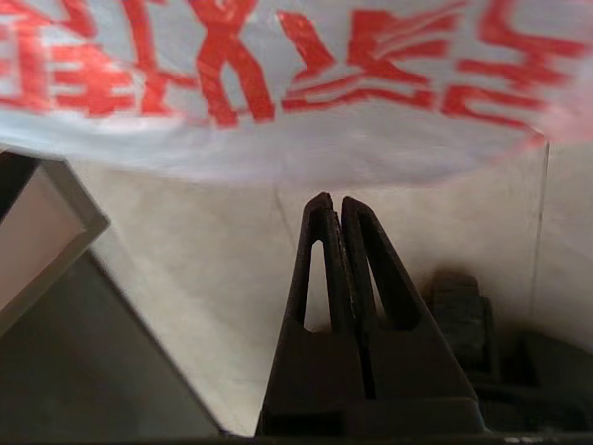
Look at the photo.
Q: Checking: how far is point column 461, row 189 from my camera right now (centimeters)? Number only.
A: 44
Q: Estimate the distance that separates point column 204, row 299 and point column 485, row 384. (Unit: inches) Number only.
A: 19
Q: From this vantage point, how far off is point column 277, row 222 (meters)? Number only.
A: 0.54
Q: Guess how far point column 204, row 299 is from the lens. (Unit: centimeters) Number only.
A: 70
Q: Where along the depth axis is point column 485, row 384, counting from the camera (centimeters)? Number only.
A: 37
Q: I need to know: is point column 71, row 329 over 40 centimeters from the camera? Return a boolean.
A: True
